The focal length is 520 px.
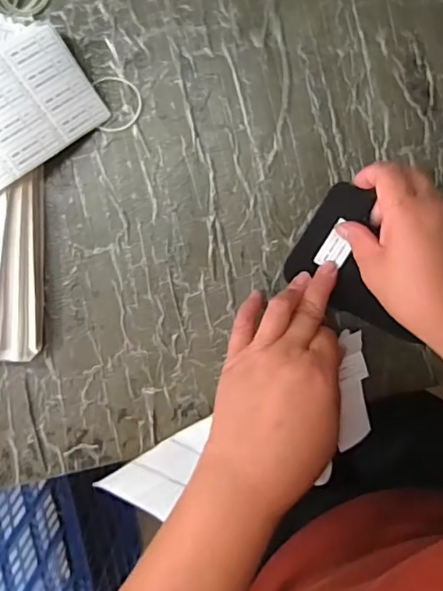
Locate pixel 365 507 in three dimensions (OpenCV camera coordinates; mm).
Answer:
(122, 166, 470)

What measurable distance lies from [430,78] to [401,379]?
244 mm

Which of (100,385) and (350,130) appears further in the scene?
(100,385)

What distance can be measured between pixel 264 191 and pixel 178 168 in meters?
0.07

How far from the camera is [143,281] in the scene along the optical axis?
433mm

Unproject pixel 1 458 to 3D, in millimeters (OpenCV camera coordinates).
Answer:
(-170, 119, 467)

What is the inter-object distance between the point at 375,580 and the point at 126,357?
0.23 meters

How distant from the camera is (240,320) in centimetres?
39.5

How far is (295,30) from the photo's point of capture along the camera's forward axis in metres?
0.38

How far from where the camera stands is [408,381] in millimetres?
430

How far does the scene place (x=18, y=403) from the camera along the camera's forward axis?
45.9 centimetres

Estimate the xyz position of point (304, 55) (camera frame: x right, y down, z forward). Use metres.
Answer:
(0.067, -0.194, 0.384)

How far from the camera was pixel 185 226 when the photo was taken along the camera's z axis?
16.53 inches

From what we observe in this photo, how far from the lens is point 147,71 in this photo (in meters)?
0.40

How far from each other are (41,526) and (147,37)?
807mm

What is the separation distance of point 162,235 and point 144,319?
0.07 metres

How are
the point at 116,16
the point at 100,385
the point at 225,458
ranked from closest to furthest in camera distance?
the point at 225,458 → the point at 116,16 → the point at 100,385

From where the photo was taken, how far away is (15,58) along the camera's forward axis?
0.37 meters

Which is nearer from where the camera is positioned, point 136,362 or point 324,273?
point 324,273

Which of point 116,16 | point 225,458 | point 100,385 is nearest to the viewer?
point 225,458

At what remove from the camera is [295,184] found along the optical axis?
40.7 cm

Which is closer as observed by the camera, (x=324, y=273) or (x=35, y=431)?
(x=324, y=273)

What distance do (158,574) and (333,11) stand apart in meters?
0.40
